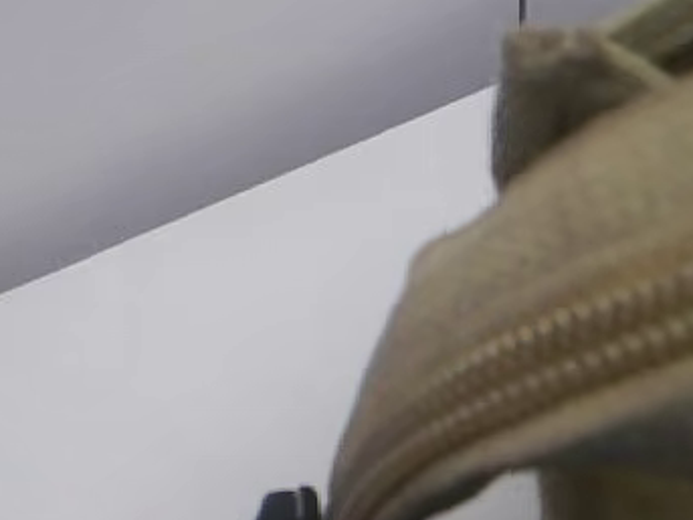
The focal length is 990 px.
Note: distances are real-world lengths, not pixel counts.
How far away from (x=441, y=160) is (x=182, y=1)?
141 mm

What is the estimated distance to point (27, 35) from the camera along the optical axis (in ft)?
1.404

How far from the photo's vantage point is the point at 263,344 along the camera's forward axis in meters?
0.366

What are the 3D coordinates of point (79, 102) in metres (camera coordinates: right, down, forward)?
(-0.122, -0.072, 0.454)

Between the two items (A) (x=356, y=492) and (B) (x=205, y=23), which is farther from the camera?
(B) (x=205, y=23)

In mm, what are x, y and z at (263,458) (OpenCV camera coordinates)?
(-27, 65, 321)

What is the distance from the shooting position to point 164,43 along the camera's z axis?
0.468 meters

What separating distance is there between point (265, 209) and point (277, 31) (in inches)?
4.38

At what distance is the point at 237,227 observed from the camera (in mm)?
431

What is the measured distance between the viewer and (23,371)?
0.371 m

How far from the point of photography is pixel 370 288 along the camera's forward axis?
0.386 metres

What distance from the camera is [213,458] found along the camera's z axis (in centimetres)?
32.3

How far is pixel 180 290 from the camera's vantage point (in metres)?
0.400

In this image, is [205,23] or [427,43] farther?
[427,43]

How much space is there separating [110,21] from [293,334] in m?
0.178

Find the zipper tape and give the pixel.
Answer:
(621, 336)

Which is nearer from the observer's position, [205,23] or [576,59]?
[576,59]

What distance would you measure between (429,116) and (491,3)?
0.125 metres
